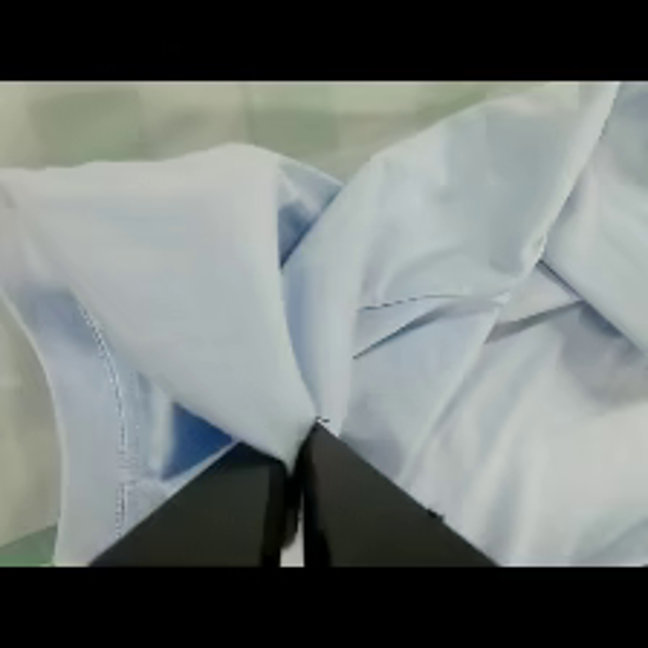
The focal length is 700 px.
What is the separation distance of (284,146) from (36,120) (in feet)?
0.311

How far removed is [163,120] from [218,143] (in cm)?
2.3

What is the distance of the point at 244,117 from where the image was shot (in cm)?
27.5

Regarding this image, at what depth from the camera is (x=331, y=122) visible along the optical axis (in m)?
0.290

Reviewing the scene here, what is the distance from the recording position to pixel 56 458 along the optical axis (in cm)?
26.5

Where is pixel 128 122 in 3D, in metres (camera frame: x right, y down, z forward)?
(-0.064, -0.079, 0.258)

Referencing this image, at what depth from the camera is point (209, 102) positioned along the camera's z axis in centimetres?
26.8

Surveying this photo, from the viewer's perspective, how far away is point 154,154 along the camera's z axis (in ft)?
0.862

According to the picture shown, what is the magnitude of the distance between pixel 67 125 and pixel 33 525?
0.494ft

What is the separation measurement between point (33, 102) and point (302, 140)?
0.103m

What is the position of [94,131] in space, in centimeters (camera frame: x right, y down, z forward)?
(-7.6, -7.4, 25.3)

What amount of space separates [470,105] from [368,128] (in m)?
0.053

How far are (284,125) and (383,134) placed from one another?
0.046 meters

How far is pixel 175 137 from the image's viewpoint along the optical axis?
10.43 inches

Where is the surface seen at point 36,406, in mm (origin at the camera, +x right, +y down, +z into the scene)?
(-99, 27, 260)

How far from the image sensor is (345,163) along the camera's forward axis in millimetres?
294

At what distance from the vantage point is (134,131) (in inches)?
10.19

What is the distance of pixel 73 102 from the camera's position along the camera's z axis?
0.817 feet
